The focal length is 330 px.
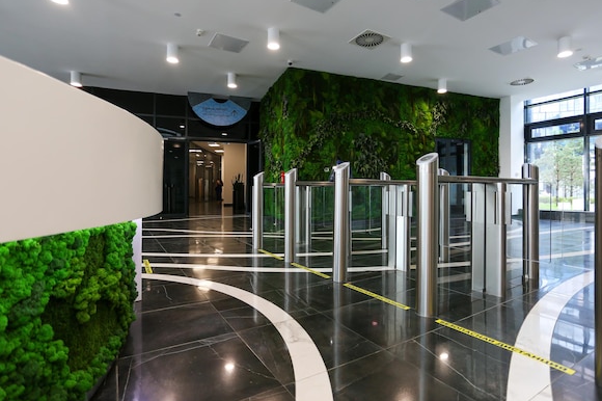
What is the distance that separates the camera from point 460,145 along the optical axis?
976 centimetres

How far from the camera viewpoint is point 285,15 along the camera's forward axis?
16.3 ft

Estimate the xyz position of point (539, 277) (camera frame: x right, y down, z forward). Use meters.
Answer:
(2.43, 0.79, 3.33)

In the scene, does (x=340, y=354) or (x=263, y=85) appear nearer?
(x=340, y=354)

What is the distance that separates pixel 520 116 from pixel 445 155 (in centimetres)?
297

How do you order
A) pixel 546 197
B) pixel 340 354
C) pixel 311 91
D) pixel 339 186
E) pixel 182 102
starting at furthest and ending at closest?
1. pixel 182 102
2. pixel 311 91
3. pixel 546 197
4. pixel 339 186
5. pixel 340 354

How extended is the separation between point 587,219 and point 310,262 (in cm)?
378

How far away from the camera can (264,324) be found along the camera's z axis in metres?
2.27

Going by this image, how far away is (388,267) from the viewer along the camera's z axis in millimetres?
3842

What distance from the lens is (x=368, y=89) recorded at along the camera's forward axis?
27.1ft

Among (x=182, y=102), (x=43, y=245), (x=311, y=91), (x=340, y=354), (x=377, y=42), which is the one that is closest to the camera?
(x=43, y=245)

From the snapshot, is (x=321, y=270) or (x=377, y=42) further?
(x=377, y=42)

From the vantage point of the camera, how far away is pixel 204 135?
957 cm

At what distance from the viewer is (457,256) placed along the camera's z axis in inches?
175

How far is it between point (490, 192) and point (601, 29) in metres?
5.12

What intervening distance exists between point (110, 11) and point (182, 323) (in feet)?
16.2

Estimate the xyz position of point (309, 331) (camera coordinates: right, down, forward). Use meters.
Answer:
(0.06, 0.84, 2.13)

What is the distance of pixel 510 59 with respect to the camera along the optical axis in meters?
6.81

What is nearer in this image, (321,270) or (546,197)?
(321,270)

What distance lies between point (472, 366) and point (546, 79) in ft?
29.7

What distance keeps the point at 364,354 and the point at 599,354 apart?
110 cm

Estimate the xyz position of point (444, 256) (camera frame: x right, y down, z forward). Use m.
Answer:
(1.88, 0.72, 4.28)

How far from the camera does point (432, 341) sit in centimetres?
199
